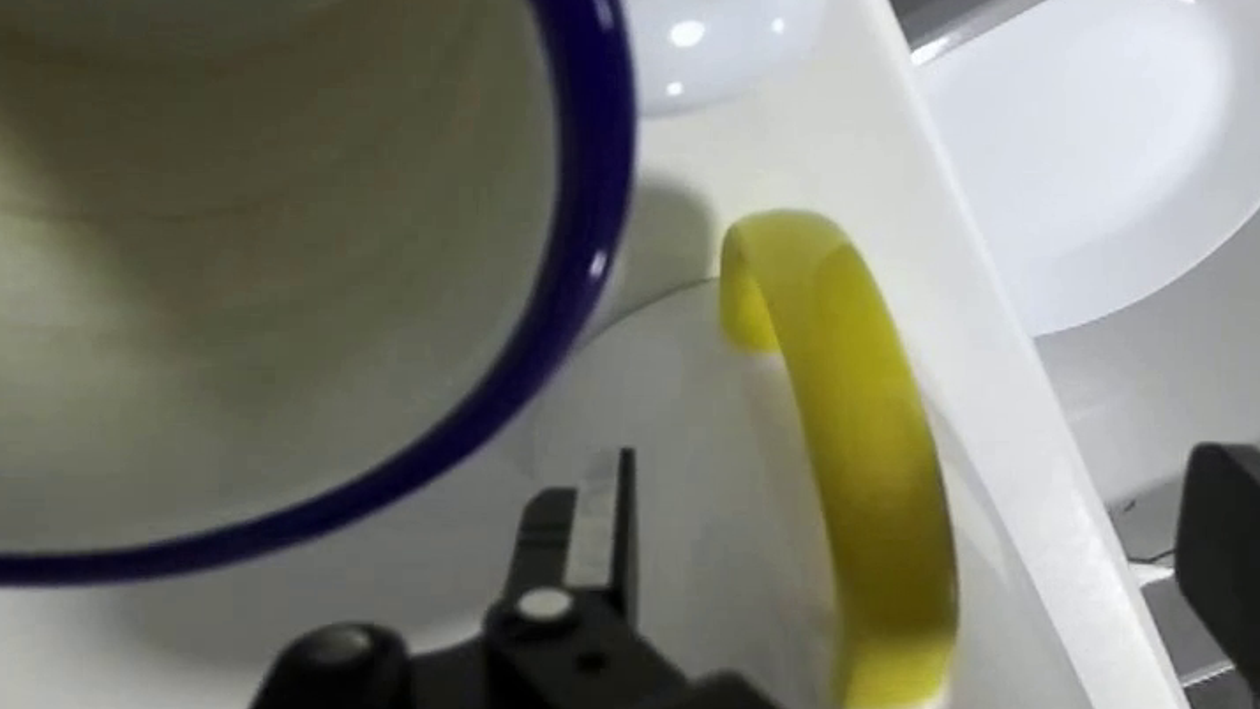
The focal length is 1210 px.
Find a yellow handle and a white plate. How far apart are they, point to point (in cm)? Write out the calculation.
Yellow handle: at (798, 297), depth: about 16.3 cm
White plate: at (1128, 106), depth: about 46.7 cm
Gap in the image plane: about 18.4 cm
Depth gap = 46.7 - 16.3 = 30.4 cm
Total distance = sqrt(gap in the image plane^2 + depth gap^2) = sqrt(18.4^2 + 30.4^2) = 35.5 cm
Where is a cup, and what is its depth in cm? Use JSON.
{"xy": [99, 50], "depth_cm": 16.5}
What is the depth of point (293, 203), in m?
0.147
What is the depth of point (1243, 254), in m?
0.552
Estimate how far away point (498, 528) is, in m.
0.258
